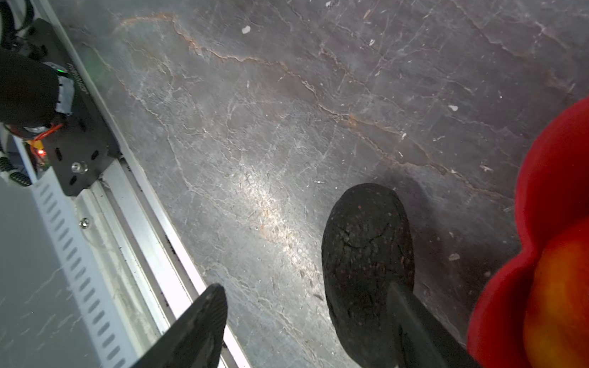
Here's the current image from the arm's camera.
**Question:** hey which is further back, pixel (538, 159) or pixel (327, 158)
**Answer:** pixel (327, 158)

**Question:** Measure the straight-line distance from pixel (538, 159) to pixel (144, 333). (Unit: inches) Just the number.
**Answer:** 11.5

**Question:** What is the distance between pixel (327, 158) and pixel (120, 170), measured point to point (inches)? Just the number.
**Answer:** 8.0

